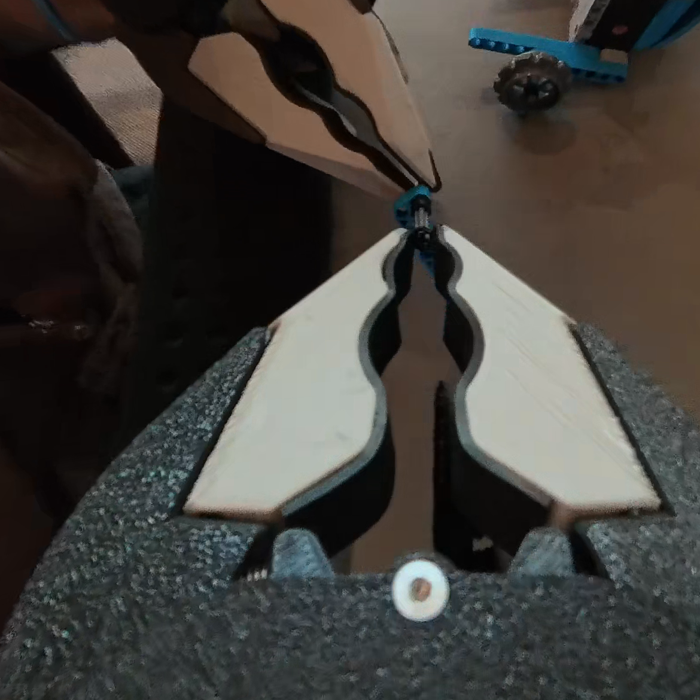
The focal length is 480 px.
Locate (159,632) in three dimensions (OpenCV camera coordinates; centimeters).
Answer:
(-1.8, 2.7, 5.7)

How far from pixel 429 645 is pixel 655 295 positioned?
0.718ft

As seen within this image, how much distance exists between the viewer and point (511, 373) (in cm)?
8.2

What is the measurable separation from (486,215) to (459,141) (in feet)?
0.160

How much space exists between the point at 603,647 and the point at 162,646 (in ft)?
0.142

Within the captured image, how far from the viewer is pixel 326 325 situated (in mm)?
97

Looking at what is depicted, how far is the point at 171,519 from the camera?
0.233 feet

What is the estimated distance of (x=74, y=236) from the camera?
32.6 cm

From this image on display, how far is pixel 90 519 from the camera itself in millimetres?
73

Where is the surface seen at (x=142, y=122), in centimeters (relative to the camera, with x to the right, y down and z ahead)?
(-50.0, -57.9, 123.2)

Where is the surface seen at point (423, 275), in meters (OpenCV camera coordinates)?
(0.041, -0.041, 0.245)

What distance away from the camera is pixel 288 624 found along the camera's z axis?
55 mm

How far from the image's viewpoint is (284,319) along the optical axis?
101 millimetres

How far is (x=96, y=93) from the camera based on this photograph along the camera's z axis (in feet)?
4.223

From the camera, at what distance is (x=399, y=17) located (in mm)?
274
